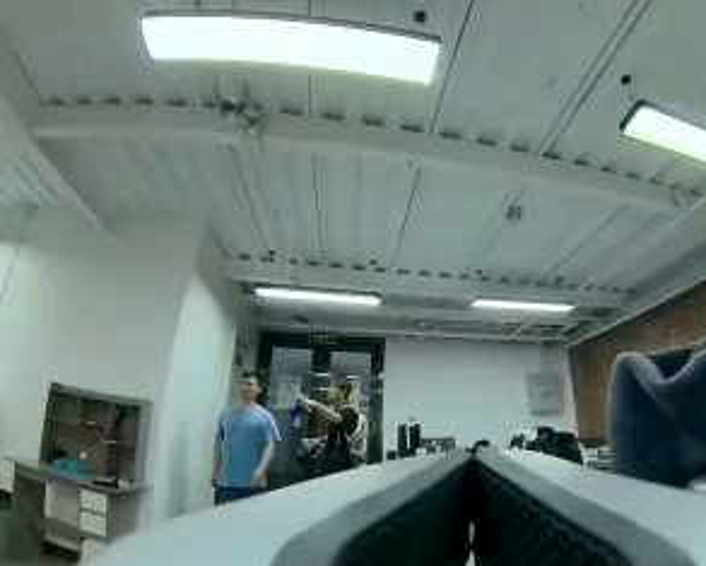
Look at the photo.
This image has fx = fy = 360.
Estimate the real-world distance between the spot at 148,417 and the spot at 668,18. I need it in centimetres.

393.6 centimetres

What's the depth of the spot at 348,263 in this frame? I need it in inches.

149.2 inches

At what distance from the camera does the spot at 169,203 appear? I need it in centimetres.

309.2 centimetres

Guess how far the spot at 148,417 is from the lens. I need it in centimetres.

255.4 centimetres

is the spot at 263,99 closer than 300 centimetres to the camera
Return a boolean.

True

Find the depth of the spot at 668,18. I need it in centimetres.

101.3 centimetres

